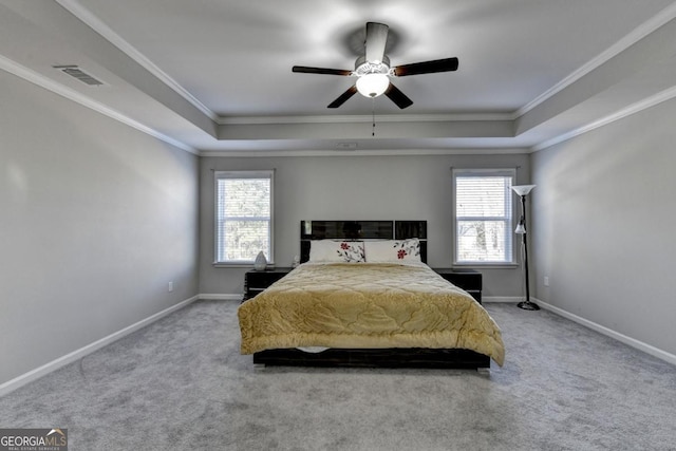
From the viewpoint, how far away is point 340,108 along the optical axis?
4.02m

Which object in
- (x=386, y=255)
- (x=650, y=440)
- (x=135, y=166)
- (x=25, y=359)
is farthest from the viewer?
(x=386, y=255)

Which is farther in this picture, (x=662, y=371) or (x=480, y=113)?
(x=480, y=113)

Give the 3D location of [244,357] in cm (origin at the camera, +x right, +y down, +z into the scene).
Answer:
(-86, 121, 290)

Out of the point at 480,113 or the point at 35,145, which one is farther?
the point at 480,113

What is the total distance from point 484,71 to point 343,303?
2567 mm

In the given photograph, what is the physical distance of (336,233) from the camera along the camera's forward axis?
4949 millimetres

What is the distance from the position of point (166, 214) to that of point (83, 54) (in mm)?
2361

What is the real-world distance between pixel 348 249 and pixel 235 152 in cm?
241

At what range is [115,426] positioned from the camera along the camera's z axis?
192 centimetres

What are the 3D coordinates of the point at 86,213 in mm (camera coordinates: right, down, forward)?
(-2385, -110, 3002)

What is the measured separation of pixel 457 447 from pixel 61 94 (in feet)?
13.0

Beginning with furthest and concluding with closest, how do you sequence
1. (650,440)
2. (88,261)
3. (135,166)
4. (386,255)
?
1. (386,255)
2. (135,166)
3. (88,261)
4. (650,440)

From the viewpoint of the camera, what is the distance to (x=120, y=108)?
10.5 ft

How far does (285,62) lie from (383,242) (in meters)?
2.67

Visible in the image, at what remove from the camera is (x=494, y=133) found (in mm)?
4277

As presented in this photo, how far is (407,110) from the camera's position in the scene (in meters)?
4.11

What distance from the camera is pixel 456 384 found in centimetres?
240

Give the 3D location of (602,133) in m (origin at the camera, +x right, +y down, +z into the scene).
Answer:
(2.96, -1.03, 3.55)

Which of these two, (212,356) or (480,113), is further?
(480,113)

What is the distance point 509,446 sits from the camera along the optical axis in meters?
1.73

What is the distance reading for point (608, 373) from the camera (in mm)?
2586

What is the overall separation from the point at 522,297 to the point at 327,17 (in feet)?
15.3
